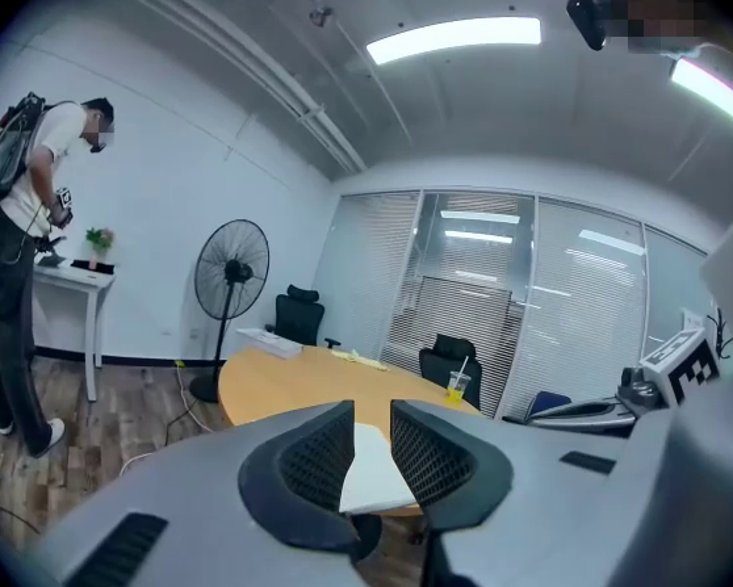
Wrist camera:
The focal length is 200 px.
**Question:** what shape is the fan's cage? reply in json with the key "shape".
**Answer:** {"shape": "round"}

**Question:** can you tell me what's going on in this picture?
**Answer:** a gripper is holding something flat and white by a wooden table in an office-like room, while a person with a backpack stands at a small white table on the left.

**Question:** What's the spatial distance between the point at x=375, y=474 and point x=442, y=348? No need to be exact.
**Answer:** 116 cm

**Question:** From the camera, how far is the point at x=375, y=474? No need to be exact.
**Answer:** 26 cm

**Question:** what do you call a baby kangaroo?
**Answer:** a baby kangaroo is called a joey.

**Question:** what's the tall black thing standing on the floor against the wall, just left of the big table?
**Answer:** it's a black pedestal fan.

